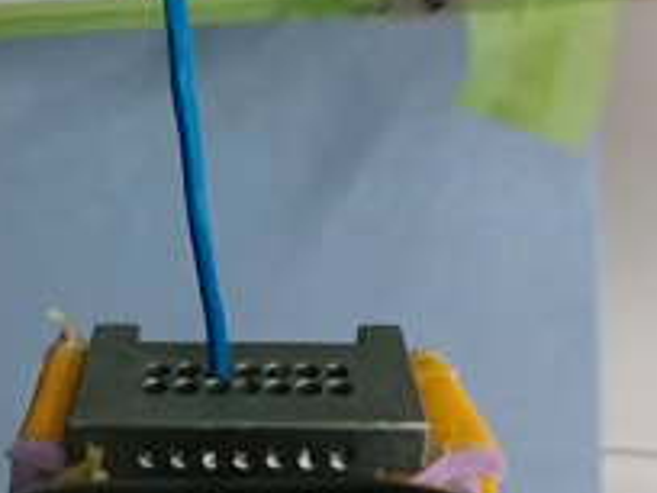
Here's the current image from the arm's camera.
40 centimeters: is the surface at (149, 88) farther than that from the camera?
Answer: Yep
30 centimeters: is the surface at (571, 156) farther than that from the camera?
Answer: Yep
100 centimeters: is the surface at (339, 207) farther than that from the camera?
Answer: Nope
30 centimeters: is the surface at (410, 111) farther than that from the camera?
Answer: Yep
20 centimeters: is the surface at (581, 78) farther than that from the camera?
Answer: Yep
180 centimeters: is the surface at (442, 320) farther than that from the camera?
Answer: Nope
